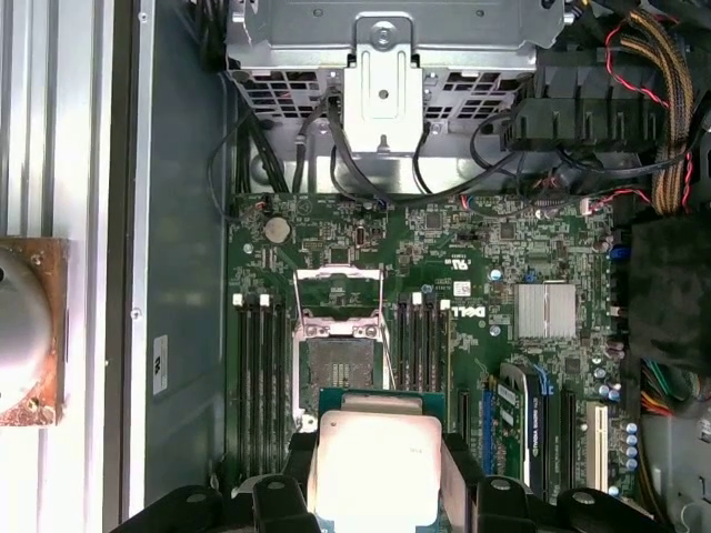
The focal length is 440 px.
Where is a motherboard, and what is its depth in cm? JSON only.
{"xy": [450, 300], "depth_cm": 34.6}
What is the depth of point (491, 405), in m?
0.330
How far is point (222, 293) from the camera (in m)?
0.343
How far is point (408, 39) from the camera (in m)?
0.269
